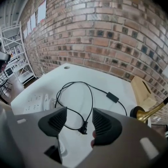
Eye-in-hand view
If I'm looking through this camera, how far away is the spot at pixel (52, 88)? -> 244 mm
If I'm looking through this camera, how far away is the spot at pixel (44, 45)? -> 454 mm
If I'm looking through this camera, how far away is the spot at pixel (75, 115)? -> 166 mm
